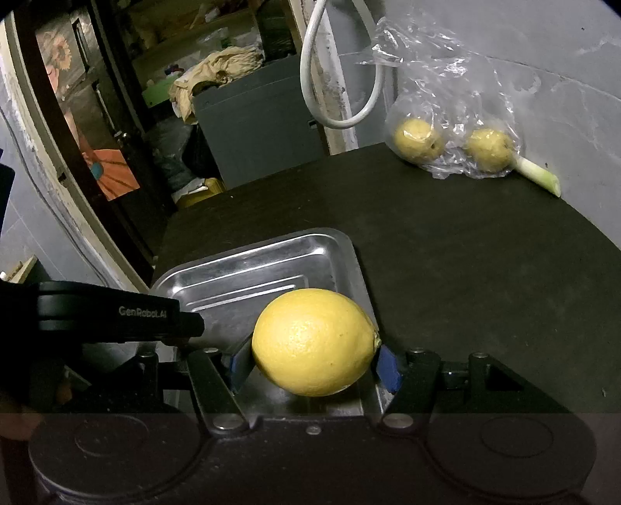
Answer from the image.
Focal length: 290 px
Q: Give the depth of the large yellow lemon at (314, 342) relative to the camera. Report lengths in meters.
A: 0.112 metres
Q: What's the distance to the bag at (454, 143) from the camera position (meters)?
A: 0.297 metres
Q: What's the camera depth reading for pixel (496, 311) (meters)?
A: 0.178 metres
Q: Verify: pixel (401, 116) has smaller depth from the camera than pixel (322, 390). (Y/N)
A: N
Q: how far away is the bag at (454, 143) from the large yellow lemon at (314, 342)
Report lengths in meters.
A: 0.306 metres
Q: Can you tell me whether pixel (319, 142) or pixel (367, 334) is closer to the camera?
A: Pixel (367, 334)
